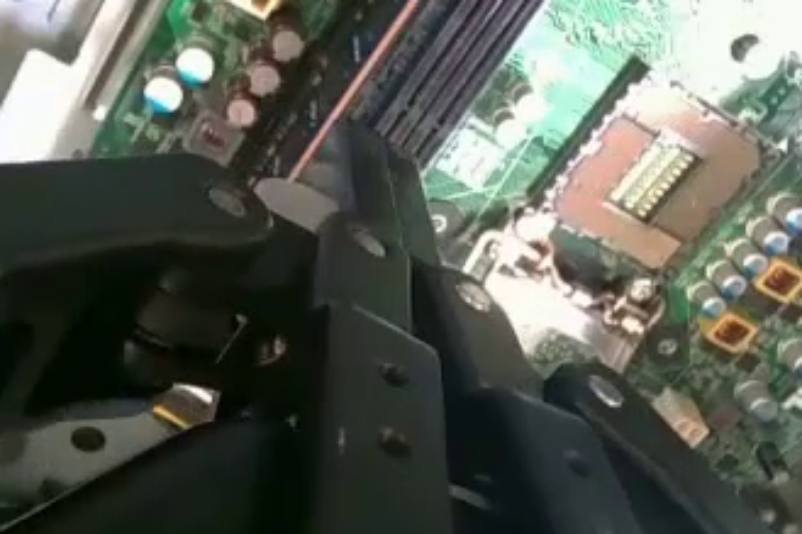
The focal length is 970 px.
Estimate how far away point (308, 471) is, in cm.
7.5
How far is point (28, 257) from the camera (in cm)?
8.5
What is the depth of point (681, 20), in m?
0.210
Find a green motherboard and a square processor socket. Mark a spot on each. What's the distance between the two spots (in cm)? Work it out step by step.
Green motherboard: pixel (771, 169), depth: about 22.9 cm
Square processor socket: pixel (666, 159), depth: about 22.6 cm
Gap across the image: about 2.6 cm
Depth gap = 22.9 - 22.6 = 0.3 cm
Straight-line distance = sqrt(gap across the image^2 + depth gap^2) = sqrt(2.6^2 + 0.3^2) = 2.6 cm
